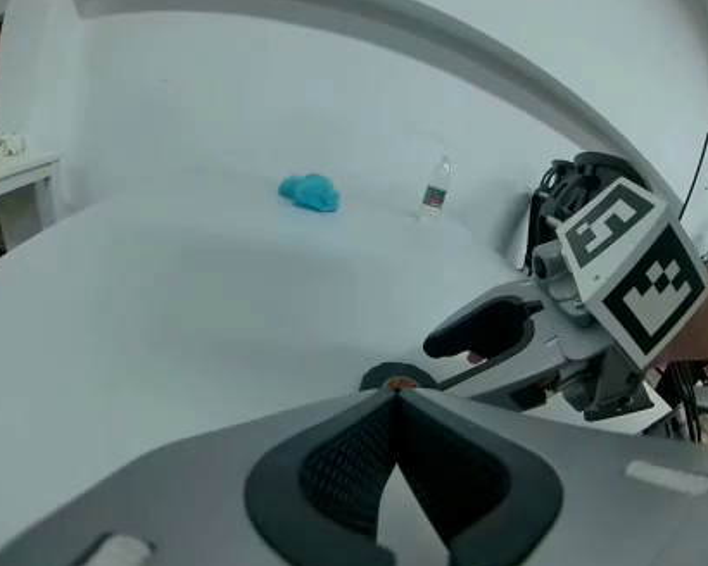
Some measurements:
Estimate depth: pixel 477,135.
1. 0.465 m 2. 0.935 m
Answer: 2
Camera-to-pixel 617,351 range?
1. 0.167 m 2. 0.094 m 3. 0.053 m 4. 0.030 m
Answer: 2
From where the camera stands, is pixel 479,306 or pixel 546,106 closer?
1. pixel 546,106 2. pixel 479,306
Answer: 2
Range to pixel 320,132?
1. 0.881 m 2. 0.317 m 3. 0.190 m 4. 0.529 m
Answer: 1
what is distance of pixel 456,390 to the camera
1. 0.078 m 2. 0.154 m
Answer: 2
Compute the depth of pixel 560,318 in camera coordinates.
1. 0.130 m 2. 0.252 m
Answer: 1
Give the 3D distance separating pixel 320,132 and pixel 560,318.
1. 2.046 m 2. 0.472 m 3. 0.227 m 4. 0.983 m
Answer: 4
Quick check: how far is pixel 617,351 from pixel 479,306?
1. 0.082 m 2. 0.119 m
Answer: 2
